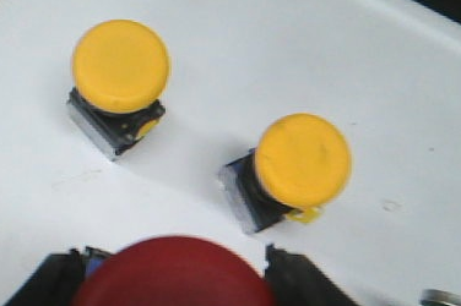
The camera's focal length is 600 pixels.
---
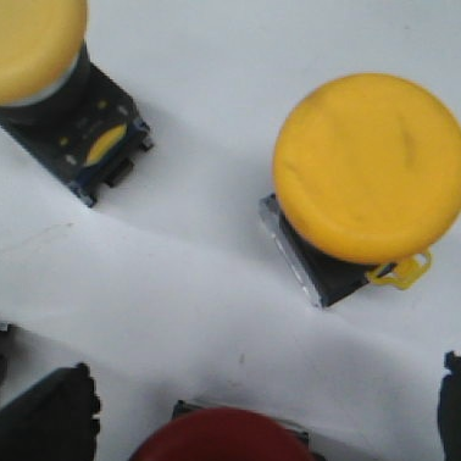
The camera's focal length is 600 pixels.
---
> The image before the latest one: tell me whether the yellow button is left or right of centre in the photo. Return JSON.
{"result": "left"}
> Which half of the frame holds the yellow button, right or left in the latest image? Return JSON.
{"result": "right"}
